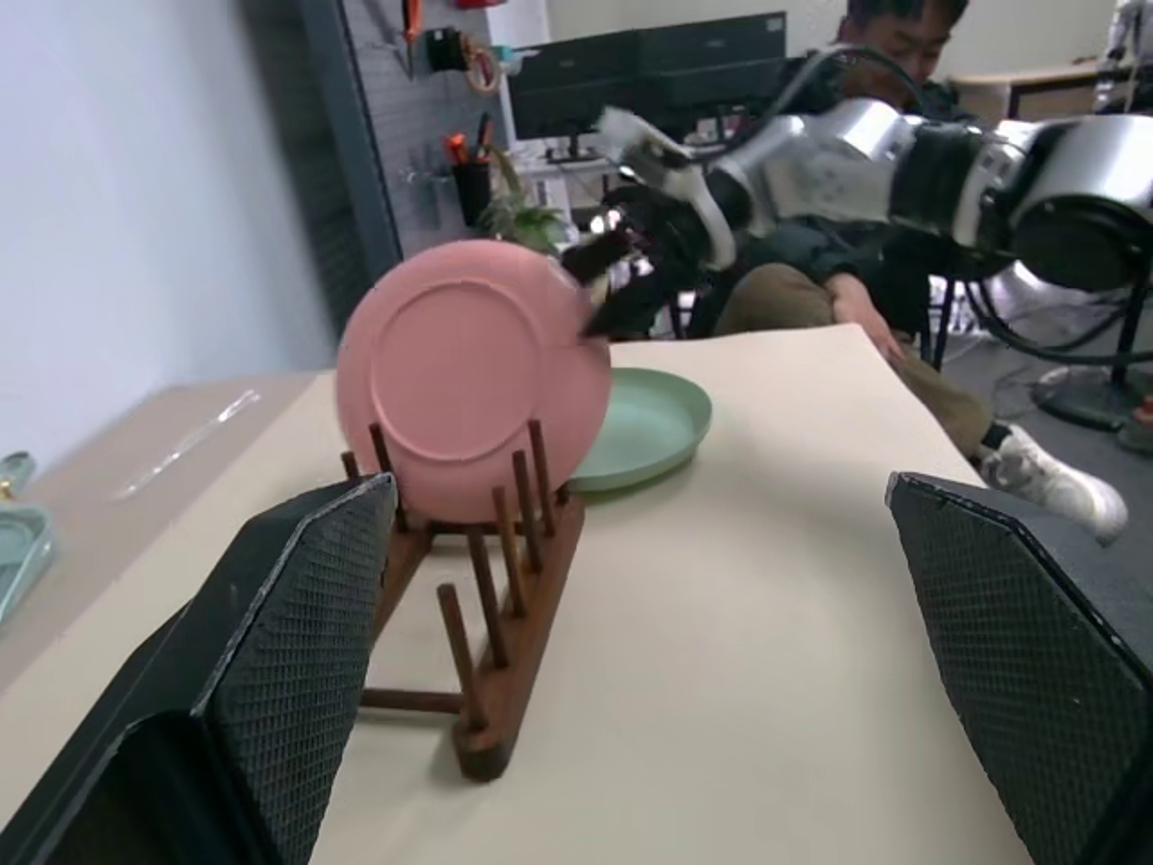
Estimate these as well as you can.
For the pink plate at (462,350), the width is 171 mm.
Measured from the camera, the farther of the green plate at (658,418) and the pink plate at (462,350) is the green plate.
